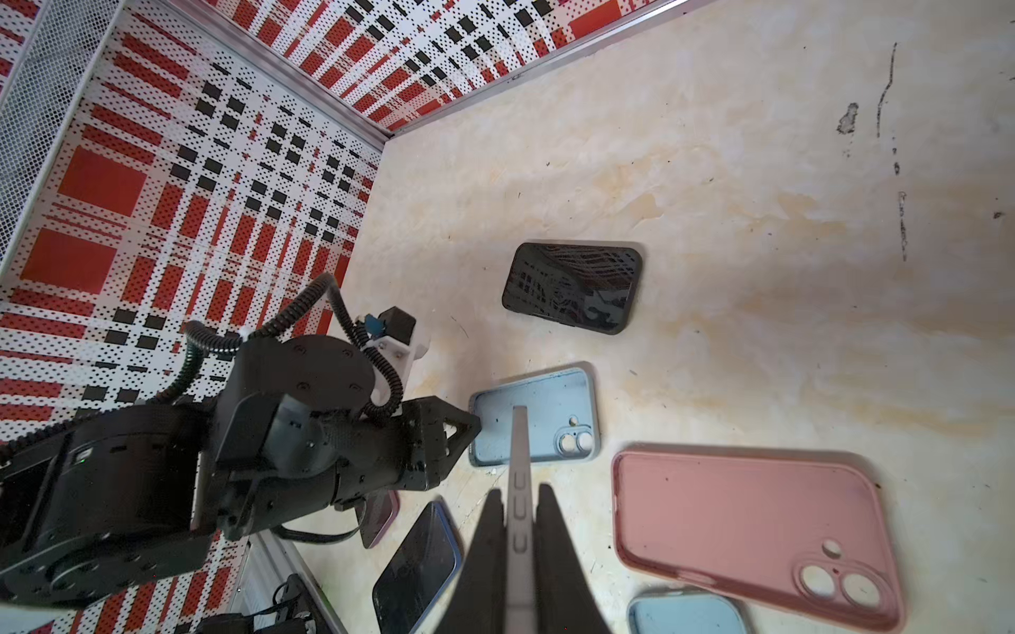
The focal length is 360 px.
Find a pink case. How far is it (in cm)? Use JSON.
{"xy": [724, 524], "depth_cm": 22.8}
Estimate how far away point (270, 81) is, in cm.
65.0
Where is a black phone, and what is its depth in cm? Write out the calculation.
Pixel: (572, 285)
Endpoints: (562, 323), (580, 245)
Size in pixels = √((580 − 562)² + (323 − 245)²) = 80 px
True size ≈ 7.3 cm
Depth = focal length × true size / size in pixels = 360 × 7.3 / 80 = 32.9 cm
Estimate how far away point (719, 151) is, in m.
0.294
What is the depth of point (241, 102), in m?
0.622
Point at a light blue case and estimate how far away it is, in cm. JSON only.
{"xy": [558, 397], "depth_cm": 33.1}
